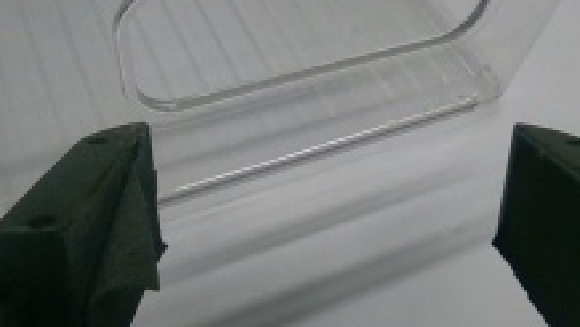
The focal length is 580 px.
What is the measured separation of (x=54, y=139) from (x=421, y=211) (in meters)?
0.098

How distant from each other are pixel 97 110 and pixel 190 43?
0.074 metres

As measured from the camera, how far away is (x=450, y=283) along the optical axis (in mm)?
151

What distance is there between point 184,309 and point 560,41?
16.5 centimetres

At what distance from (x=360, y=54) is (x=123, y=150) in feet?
0.382

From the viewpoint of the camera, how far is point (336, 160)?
6.66 inches

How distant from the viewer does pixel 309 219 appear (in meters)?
0.157

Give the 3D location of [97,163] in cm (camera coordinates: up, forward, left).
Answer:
(0.0, 9.0, 3.0)

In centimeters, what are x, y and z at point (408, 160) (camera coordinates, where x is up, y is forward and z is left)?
(0.1, 17.2, -3.5)

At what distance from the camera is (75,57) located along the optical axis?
104mm

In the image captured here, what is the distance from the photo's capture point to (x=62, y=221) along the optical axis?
0.073 meters

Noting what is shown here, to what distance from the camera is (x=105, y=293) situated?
0.267ft

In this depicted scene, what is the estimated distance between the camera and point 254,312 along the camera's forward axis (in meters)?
0.141

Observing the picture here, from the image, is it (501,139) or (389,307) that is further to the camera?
(501,139)

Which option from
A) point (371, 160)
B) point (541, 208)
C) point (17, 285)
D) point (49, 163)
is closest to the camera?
point (17, 285)

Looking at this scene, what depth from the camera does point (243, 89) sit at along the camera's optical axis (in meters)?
0.179

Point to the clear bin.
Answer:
(179, 3)

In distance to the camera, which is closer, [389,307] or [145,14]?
[389,307]
